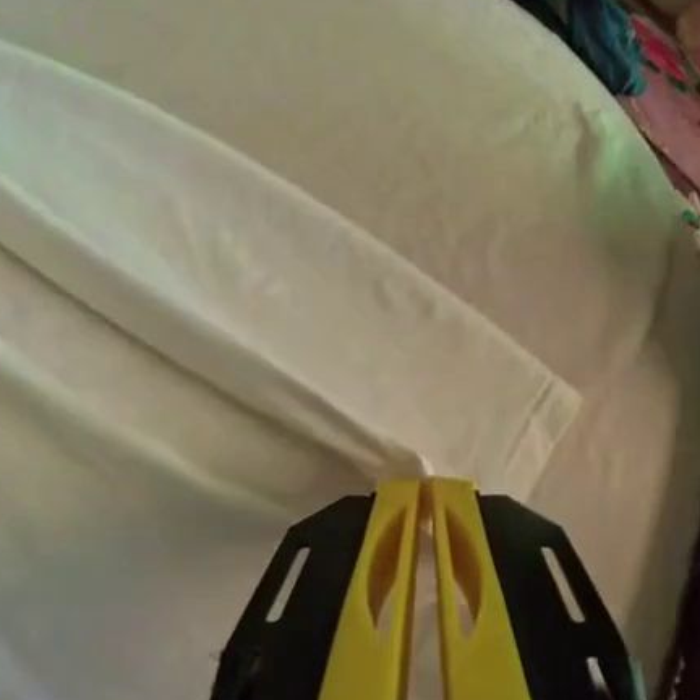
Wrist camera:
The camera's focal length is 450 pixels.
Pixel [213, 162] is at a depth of 237 millimetres.
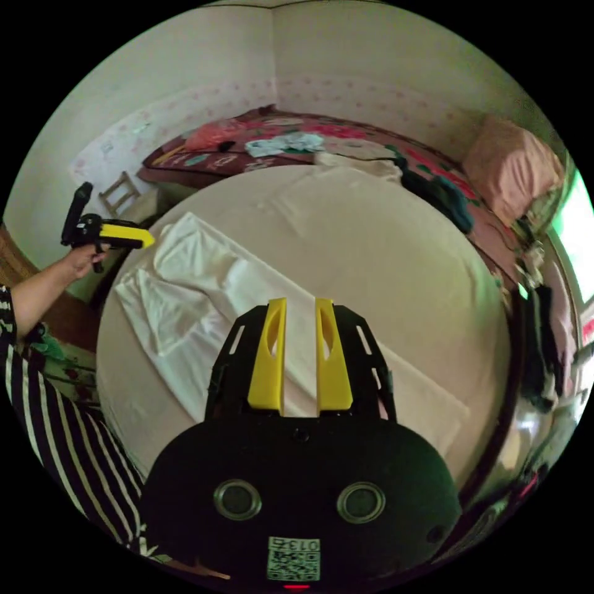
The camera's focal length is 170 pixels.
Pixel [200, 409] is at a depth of 208 millimetres.
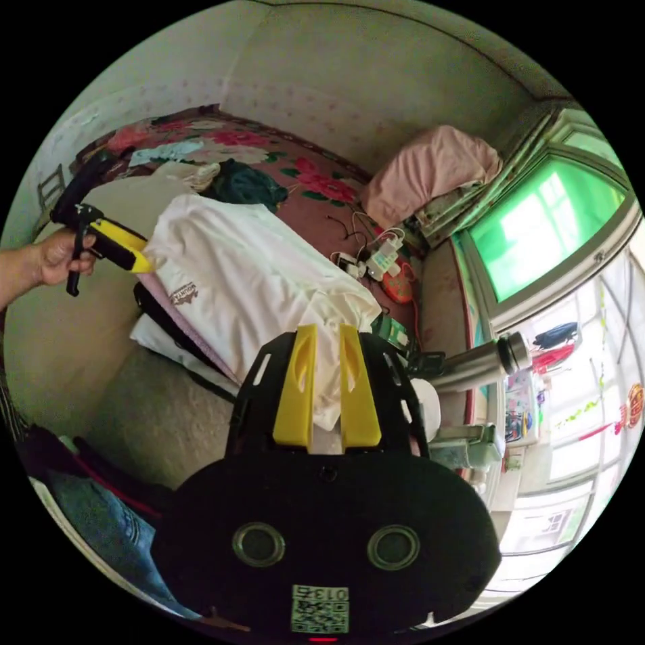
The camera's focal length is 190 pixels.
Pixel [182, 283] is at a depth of 217 millimetres.
